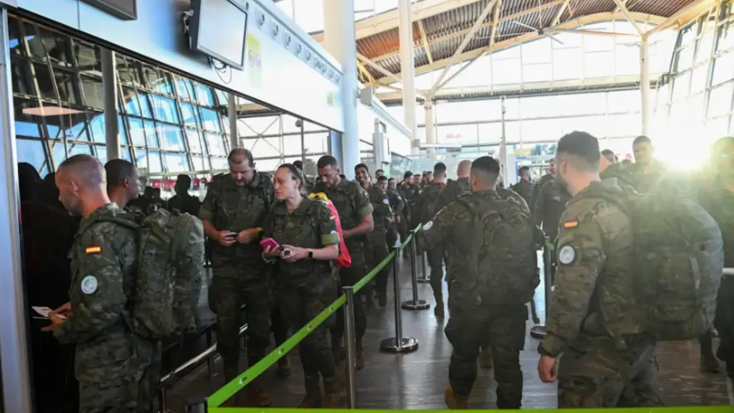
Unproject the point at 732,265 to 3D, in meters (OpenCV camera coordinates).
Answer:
(2.37, 0.38, 3.43)

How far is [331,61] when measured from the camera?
388 inches

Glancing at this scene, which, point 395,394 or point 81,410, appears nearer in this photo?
point 81,410

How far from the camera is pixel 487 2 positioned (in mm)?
20735

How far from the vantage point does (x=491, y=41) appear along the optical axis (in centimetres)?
2530

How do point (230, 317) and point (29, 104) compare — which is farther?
point (230, 317)

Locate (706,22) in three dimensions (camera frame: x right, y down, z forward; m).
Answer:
(12.39, -6.73, 19.32)

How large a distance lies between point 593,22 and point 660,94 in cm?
522

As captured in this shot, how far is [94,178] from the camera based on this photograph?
2.58 meters

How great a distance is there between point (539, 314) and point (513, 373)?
10.8ft

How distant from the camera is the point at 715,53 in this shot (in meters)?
17.9

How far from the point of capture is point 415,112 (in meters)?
22.0

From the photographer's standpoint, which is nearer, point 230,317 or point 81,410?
point 81,410

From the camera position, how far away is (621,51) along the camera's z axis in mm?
25460

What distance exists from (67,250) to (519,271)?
2707 mm

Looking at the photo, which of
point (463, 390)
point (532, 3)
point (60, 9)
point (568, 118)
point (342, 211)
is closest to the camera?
point (60, 9)

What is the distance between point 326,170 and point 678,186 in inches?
127

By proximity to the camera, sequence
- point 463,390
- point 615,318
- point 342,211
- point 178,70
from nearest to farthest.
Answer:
point 615,318 < point 463,390 < point 178,70 < point 342,211

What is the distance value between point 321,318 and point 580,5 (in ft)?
82.7

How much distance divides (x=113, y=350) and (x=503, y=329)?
2.20m

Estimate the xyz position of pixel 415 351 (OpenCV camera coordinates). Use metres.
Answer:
(0.48, 1.42, 5.30)

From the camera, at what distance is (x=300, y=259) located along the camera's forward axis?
13.0 feet

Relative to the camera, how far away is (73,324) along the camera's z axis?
7.95 feet
